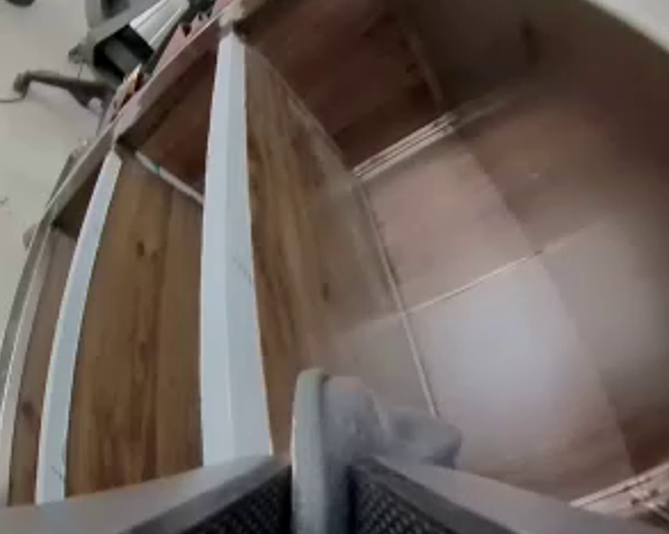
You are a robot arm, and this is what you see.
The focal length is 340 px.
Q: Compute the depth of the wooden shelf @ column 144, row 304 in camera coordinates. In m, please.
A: 0.493 m
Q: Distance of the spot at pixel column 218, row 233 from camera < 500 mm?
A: yes
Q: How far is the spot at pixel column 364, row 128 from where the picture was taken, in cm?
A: 67.1 cm
